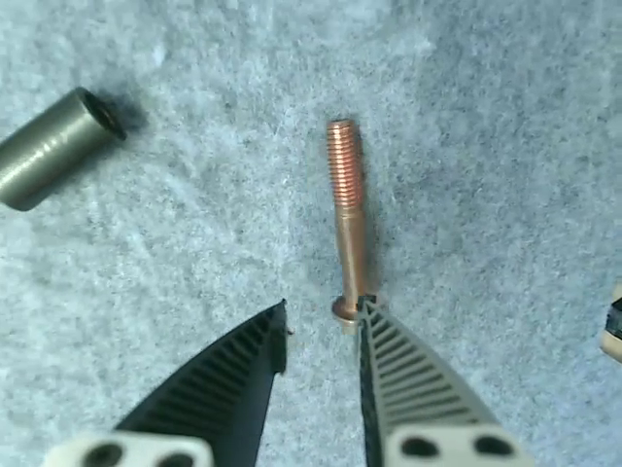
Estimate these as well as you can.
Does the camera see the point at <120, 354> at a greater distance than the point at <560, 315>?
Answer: No
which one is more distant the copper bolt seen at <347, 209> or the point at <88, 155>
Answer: The copper bolt seen at <347, 209>
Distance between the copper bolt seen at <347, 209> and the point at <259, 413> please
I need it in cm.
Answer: 7.3cm
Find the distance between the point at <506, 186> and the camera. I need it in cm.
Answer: 16.3cm
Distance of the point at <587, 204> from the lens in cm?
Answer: 17.3cm
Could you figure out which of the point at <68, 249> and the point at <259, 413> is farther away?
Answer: The point at <68, 249>
